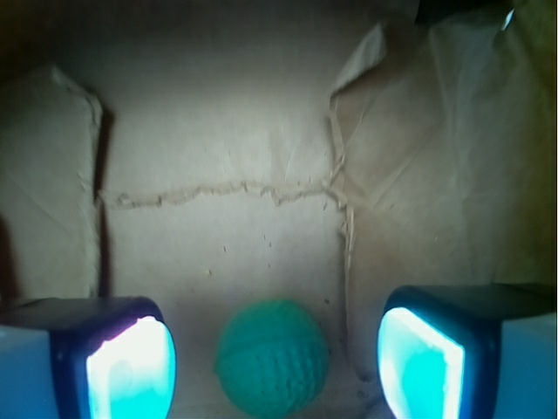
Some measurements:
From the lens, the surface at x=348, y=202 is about 11.7 cm away.
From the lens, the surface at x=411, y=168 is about 11.9 cm away.
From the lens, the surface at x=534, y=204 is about 9.9 cm away.
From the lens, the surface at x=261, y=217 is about 12.2 cm away.
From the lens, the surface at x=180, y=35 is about 12.1 cm away.
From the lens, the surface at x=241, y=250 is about 12.2 cm away.
